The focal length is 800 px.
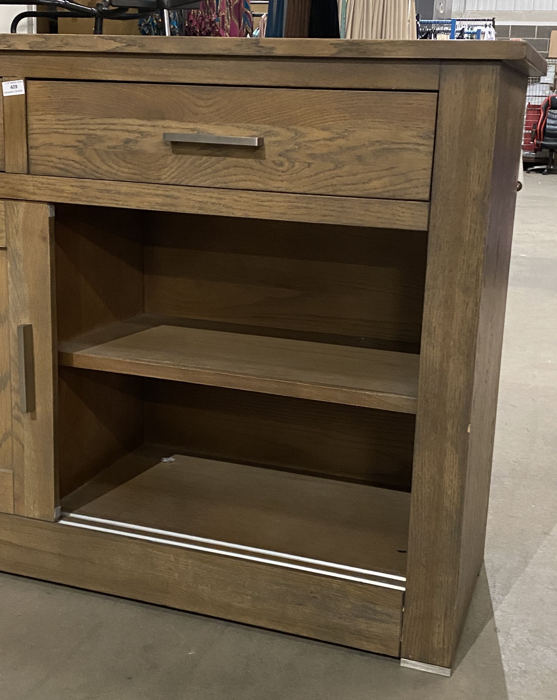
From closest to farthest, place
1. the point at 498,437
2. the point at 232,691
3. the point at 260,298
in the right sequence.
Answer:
the point at 232,691
the point at 260,298
the point at 498,437

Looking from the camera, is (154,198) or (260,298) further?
(260,298)

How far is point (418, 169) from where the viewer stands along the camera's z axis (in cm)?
105

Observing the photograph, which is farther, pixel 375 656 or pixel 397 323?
pixel 397 323

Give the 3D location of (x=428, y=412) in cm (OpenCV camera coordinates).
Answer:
(21, 9, 112)

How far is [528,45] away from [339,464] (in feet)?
2.99

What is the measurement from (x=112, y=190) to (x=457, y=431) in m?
0.62

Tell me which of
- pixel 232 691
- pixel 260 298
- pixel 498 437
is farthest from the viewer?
pixel 498 437

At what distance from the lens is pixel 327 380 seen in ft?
4.02

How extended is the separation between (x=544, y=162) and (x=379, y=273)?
9600 mm

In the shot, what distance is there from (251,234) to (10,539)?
0.72 m

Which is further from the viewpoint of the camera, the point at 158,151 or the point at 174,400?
the point at 174,400

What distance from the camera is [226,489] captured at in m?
1.56

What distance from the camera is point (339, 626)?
1237mm

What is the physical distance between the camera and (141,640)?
1266mm

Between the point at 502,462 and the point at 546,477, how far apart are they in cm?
12

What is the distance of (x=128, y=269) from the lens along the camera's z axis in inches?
63.4

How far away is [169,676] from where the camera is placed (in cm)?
118

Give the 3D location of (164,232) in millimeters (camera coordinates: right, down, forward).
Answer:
(-235, -241, 1643)

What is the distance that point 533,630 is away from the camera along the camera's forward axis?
1.34m

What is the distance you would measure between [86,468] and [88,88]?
71 cm

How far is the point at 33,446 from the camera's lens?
1.35 meters

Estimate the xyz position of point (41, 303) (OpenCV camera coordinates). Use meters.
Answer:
(-0.38, -0.08, 1.30)
